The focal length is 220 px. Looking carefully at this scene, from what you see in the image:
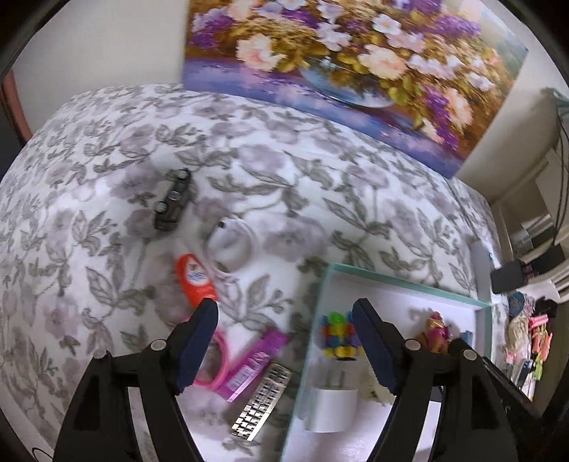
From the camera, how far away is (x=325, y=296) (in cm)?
20.7

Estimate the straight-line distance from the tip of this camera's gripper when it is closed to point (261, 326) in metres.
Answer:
0.07

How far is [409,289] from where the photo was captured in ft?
0.69

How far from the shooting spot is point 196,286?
17.2cm

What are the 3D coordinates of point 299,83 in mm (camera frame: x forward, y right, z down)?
(297, 28, -274)

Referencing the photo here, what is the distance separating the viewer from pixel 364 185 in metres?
0.28

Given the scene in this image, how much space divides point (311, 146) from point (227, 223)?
0.607 feet

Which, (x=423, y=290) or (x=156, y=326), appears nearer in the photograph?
(x=156, y=326)

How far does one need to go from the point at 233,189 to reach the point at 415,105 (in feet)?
1.10

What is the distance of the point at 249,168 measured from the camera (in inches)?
10.12

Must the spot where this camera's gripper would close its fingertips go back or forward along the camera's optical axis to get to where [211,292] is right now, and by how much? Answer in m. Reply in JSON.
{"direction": "forward", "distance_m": 0.045}

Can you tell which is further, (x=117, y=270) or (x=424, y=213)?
(x=424, y=213)

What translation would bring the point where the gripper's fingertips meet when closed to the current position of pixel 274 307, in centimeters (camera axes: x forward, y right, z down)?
(6.7, -0.8, 2.5)

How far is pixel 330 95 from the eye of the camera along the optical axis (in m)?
0.30

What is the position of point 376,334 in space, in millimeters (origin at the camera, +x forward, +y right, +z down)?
(80, 39, 38)

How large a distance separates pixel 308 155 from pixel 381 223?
13.7cm

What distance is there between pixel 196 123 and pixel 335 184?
0.762ft

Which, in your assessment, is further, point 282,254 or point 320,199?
point 320,199

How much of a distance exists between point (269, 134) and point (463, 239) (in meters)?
0.37

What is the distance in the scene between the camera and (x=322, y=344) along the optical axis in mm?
187

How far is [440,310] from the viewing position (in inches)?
8.75

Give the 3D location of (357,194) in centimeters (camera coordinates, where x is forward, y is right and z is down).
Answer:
(27.3, 9.9, -6.6)

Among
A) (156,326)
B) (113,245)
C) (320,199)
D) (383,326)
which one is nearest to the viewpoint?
(383,326)

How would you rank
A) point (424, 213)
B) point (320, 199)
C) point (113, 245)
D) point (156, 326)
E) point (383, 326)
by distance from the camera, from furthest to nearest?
point (424, 213)
point (320, 199)
point (113, 245)
point (156, 326)
point (383, 326)

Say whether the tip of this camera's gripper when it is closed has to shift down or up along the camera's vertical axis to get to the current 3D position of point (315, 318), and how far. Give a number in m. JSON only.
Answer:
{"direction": "down", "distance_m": 0.027}

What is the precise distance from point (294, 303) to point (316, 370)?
0.224ft

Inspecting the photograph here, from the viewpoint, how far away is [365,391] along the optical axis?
0.17 metres
